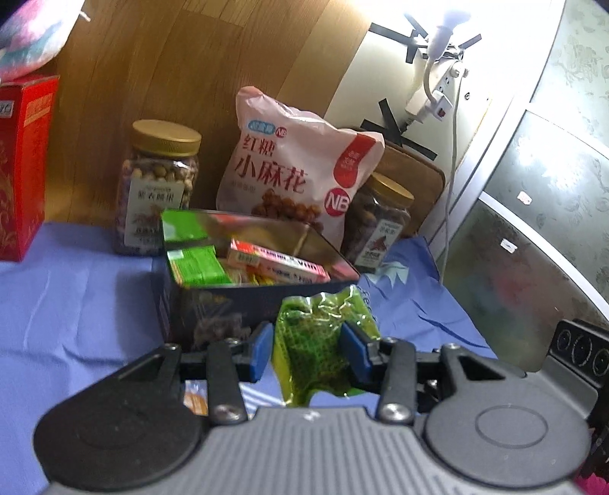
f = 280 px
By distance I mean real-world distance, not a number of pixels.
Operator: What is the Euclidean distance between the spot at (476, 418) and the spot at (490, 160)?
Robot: about 27.9 in
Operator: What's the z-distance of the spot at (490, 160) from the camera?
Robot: about 22.1 in
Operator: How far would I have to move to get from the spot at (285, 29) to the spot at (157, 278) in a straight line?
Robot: about 13.9 in
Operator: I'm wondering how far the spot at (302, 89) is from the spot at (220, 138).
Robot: about 5.6 in
